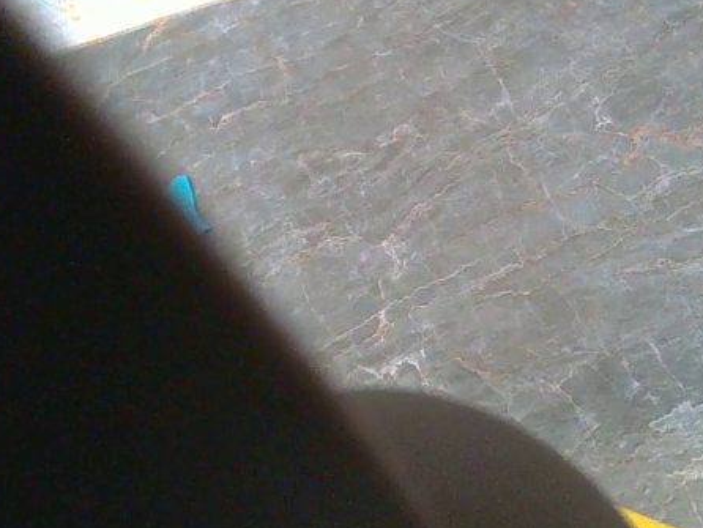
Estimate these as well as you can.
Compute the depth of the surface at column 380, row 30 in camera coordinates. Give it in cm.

I'd say 45.1 centimetres.

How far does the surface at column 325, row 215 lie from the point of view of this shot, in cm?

37.7 centimetres, roughly.

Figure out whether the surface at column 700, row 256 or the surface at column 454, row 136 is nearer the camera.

The surface at column 700, row 256 is nearer the lens.

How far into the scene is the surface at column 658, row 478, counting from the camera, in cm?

24.5 centimetres or so.

